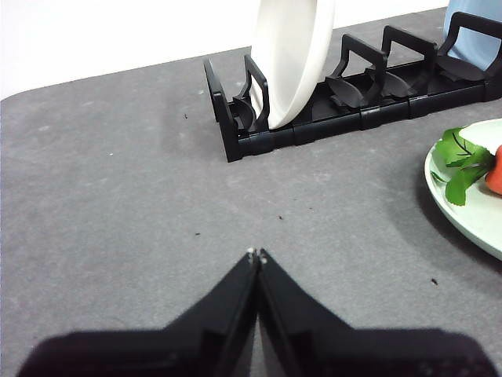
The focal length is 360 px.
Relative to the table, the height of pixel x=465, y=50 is 0.037 meters.
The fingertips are 0.107 meters off the table.
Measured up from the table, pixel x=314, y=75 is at 0.089 meters.
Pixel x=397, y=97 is 0.020 meters above the table.
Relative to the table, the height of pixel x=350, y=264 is 0.000 meters.
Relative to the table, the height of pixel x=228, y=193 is 0.000 meters.
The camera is 0.208 meters above the table.
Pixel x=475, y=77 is 0.021 meters above the table.
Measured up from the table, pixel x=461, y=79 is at 0.015 meters.
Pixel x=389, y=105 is 0.021 meters above the table.
